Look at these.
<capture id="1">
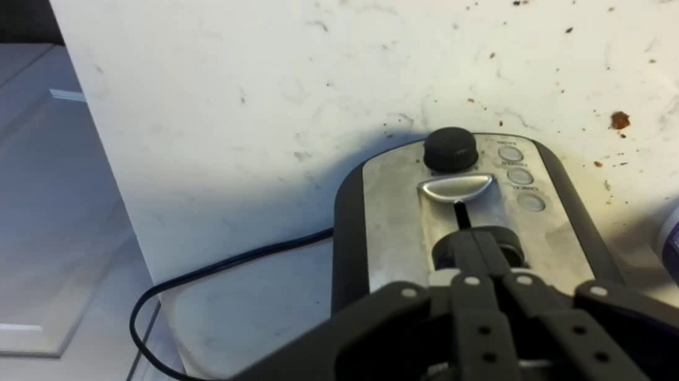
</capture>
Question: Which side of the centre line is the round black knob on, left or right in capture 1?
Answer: right

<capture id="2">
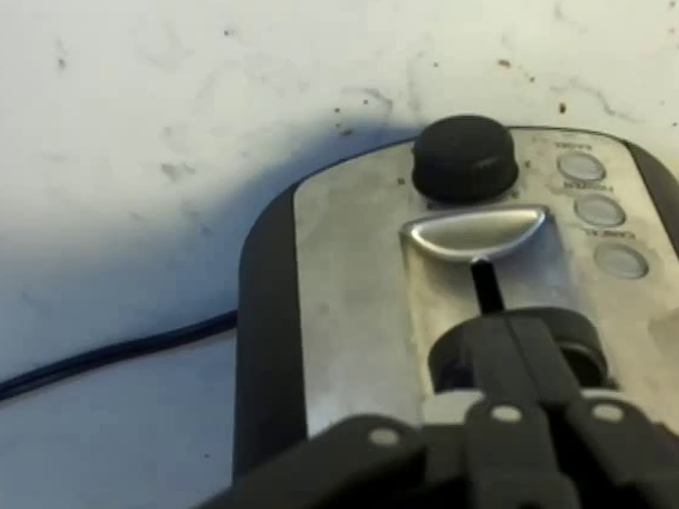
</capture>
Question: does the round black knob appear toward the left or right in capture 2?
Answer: right

